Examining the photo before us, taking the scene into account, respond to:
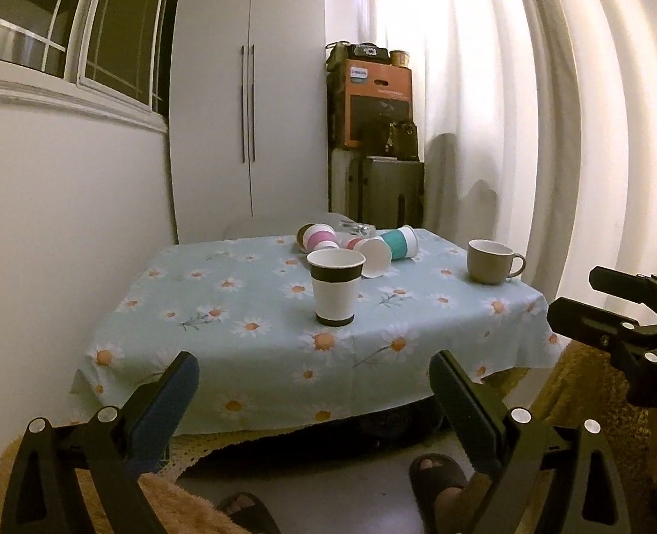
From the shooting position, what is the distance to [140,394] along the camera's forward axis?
73mm

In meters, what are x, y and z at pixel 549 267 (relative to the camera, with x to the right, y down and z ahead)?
(0.765, -0.002, 0.798)

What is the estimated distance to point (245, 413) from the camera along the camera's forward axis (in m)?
0.363

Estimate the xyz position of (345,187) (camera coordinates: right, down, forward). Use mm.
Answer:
(102, -466, 1672)

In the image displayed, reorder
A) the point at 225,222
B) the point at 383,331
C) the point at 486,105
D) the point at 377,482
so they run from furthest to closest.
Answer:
the point at 225,222 → the point at 486,105 → the point at 377,482 → the point at 383,331

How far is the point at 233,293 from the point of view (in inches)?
19.01

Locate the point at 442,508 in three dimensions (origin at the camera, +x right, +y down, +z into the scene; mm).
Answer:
(217, 441, 370)

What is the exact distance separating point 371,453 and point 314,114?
5.882 feet

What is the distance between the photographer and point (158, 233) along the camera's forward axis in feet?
4.732

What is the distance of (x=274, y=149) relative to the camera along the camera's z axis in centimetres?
169.8

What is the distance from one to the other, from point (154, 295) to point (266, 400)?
284 millimetres

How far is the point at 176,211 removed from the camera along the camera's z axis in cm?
167.1

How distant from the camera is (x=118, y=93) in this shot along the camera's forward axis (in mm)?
802

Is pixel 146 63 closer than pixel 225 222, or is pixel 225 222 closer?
pixel 146 63

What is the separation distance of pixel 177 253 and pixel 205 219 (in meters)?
1.154

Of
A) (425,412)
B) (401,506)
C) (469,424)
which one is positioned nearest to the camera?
(469,424)

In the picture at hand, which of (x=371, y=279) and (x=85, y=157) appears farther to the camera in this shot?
(x=85, y=157)

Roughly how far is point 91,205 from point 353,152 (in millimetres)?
1336

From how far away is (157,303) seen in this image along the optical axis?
436 mm

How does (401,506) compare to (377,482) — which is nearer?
(401,506)

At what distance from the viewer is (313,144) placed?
1746mm

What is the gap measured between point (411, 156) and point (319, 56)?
3.012ft

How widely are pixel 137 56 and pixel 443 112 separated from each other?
158.4cm
